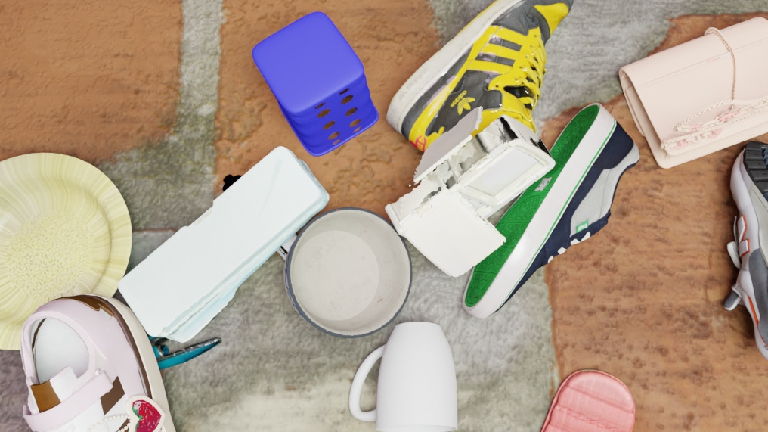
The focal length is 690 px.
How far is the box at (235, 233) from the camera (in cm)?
62.8
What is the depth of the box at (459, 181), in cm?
58.7
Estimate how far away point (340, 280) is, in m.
0.61
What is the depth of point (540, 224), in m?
0.62
